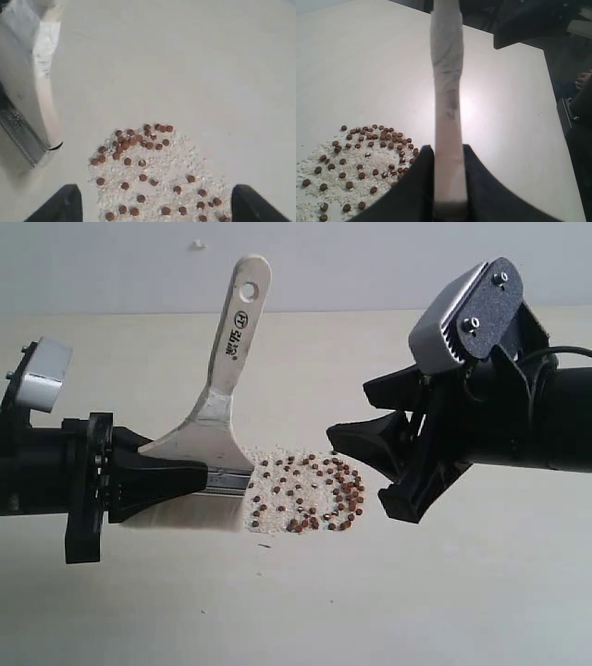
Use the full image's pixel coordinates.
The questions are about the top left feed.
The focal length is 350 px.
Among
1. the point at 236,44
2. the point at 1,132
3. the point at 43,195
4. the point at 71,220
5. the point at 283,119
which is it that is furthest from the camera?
the point at 236,44

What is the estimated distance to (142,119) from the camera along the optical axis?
0.415m

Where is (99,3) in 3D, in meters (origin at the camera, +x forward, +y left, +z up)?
(0.577, 0.078, 0.174)

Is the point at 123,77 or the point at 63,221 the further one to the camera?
the point at 123,77

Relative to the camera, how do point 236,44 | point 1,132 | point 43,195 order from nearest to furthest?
1. point 43,195
2. point 1,132
3. point 236,44

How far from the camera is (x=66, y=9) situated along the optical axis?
1.834 ft

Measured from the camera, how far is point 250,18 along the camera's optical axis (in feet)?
1.875

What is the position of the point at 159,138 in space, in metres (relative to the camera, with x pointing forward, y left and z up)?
(0.396, -0.013, -0.031)

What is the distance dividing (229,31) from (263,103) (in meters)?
0.150

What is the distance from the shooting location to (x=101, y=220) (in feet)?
1.068

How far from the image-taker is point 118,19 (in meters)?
0.549

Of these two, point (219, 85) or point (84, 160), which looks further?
point (219, 85)

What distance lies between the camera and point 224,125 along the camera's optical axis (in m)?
0.415

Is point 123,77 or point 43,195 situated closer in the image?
point 43,195

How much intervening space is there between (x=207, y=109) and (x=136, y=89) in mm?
92

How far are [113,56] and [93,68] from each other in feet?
0.119

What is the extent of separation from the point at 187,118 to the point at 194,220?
0.128 metres

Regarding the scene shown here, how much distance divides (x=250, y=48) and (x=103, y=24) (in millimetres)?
221

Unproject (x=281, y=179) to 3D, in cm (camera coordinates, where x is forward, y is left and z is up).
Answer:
(37.0, -13.9, -7.1)

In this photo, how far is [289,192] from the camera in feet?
1.180

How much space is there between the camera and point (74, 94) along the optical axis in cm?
43.5

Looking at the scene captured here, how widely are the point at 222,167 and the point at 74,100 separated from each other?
7.48 inches

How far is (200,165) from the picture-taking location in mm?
375
